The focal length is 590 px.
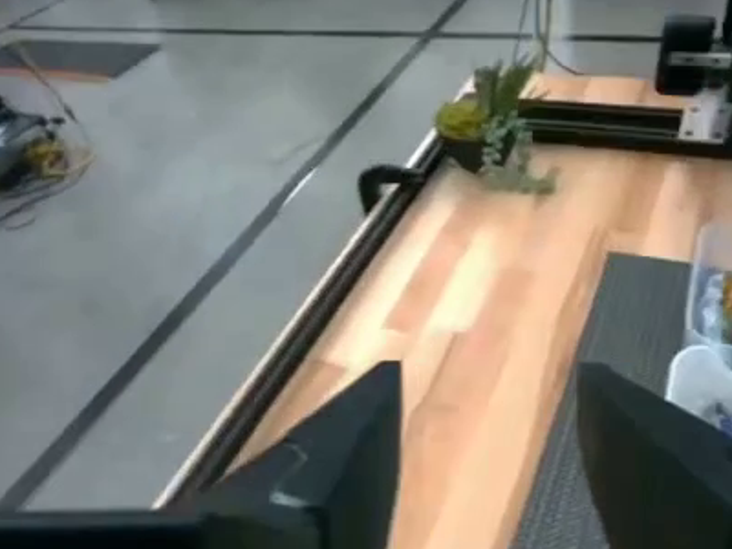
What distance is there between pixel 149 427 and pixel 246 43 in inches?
122.82

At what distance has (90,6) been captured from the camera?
17.539 feet

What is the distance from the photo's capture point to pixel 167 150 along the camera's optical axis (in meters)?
3.189

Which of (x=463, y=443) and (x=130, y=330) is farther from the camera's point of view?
(x=130, y=330)

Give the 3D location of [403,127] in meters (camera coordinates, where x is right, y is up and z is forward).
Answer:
(0.190, 0.714, 2.887)

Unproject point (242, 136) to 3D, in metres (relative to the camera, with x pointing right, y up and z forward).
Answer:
(-0.621, 0.707, 3.144)

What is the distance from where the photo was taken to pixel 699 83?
46.4 cm

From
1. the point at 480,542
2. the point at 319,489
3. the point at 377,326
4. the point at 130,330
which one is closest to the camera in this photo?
the point at 319,489

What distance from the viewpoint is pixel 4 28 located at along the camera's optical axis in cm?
510.2

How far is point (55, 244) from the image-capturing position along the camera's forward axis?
2.725 m

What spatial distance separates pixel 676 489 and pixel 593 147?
0.888m

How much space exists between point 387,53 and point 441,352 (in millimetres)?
3240

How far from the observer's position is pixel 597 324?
615mm

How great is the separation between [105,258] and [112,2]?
3787 millimetres

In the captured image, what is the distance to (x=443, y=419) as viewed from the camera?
57.4cm

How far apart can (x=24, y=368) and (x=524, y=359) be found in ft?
6.685

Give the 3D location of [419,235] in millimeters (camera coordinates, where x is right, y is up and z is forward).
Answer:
(75, 53, 803)

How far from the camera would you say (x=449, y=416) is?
22.69 inches

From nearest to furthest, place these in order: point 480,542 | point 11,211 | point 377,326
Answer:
point 480,542 → point 377,326 → point 11,211

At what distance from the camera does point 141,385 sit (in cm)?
196.2

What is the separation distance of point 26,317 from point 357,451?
261.7cm

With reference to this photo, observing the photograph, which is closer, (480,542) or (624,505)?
(624,505)

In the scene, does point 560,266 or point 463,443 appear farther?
point 560,266
